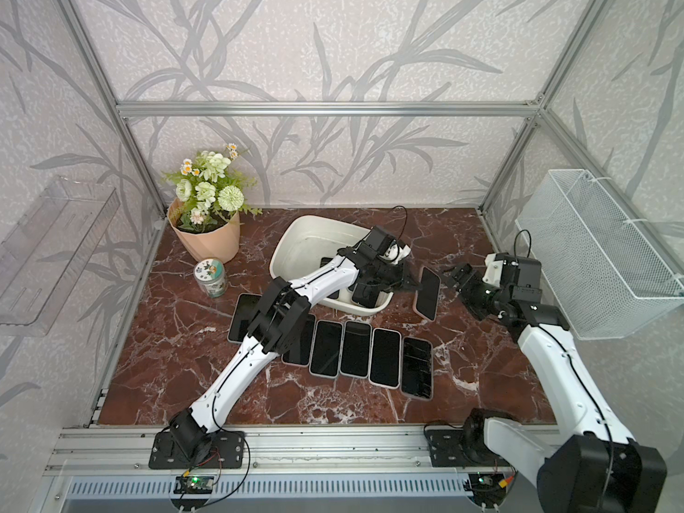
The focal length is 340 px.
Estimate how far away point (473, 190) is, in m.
1.225
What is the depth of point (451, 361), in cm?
87.8
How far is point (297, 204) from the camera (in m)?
1.263
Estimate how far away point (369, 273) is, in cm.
80.1
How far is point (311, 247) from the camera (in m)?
1.121
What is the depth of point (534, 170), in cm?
102.5
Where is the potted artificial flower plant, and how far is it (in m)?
(204, 216), 0.951 m
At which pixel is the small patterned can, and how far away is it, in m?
(210, 274), 0.949 m
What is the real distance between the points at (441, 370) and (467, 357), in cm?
8.8
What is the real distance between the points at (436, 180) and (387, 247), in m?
0.486
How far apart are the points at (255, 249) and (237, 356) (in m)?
0.492
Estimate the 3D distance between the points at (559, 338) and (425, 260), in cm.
56.9
